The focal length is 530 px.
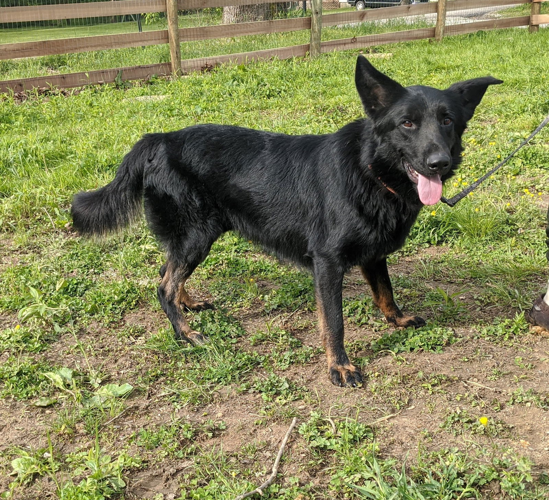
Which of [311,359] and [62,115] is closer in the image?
[311,359]

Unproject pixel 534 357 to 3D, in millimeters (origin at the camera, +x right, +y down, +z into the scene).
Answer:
(1576, 650, 3213)

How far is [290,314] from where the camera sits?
12.7 feet

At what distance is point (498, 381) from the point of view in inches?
119

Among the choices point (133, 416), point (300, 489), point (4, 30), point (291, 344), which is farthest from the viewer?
point (4, 30)

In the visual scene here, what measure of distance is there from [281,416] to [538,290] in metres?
2.22

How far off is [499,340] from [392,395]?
92 cm

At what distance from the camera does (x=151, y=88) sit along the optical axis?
8.03m

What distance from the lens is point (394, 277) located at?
4207 millimetres

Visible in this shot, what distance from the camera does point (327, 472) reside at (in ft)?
8.11

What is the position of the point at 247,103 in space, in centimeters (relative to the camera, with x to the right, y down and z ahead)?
(-37, -202, 727)

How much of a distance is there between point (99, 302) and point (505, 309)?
292 centimetres

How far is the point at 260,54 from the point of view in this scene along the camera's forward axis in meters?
9.30

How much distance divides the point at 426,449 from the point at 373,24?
11.6 m

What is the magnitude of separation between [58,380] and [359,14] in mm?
9832

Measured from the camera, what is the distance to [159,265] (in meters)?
4.40

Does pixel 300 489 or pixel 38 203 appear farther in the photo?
pixel 38 203

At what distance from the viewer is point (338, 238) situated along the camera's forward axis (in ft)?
10.2

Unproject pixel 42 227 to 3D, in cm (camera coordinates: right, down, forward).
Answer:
(-209, -21, 477)

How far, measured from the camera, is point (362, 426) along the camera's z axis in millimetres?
2691

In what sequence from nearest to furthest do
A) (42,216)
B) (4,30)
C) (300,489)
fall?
(300,489) → (42,216) → (4,30)

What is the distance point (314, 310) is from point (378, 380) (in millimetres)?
903

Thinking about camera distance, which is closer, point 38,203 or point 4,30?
point 38,203
